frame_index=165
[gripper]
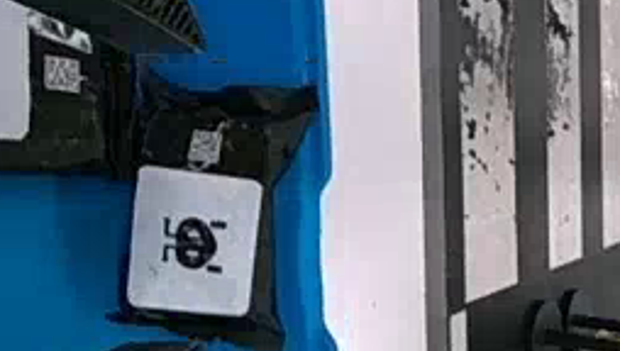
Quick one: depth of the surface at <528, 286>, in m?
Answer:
Maybe 2.17 m.
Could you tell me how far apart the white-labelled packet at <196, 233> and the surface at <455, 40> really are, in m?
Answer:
1.73 m
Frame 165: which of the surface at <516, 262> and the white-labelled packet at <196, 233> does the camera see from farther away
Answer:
Probably the surface at <516, 262>.
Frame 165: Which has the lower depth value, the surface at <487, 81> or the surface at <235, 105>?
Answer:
It looks like the surface at <235, 105> is nearer.
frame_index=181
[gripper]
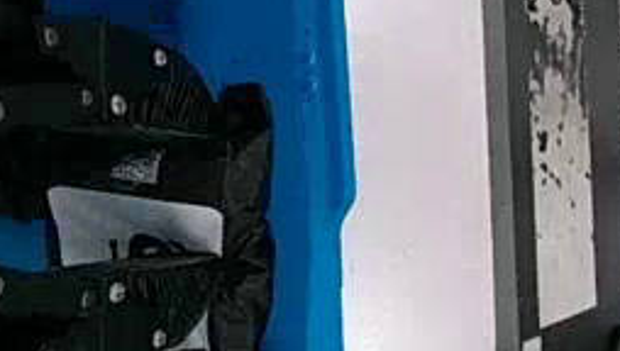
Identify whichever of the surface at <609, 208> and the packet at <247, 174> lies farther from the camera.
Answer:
It would be the surface at <609, 208>.
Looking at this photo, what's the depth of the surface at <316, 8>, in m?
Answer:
Approximately 0.19 m.
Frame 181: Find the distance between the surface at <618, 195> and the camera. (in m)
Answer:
About 2.02 m.
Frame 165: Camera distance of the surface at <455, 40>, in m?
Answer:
1.81 m or so.
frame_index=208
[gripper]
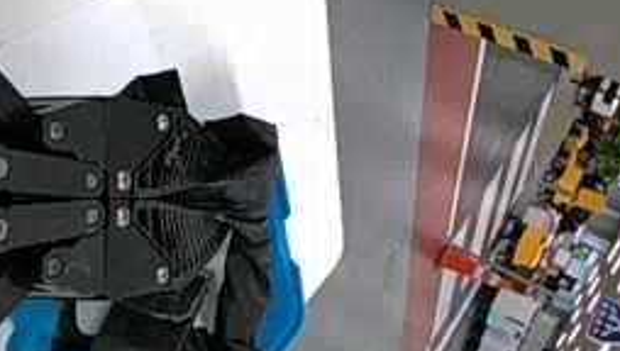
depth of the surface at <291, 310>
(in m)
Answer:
Its depth is about 0.61 m.
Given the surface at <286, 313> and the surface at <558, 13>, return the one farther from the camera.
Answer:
The surface at <558, 13> is deeper.
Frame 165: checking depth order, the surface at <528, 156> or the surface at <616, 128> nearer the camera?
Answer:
Pretty sure it's the surface at <528, 156>.
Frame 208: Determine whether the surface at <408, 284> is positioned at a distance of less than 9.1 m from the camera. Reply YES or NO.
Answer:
YES
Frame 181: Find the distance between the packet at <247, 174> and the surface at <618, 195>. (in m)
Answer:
About 2.24 m.
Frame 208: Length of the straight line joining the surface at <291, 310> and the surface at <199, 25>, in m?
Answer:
Just about 0.33 m.
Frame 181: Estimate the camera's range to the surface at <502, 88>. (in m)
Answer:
About 1.59 m.
